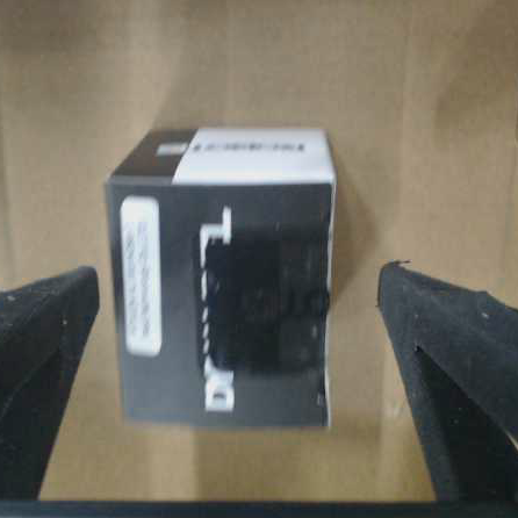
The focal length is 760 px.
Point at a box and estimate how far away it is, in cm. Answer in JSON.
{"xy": [220, 213], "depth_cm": 15.3}
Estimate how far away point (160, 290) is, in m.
0.16
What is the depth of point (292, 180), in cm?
15.1
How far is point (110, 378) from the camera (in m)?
0.23
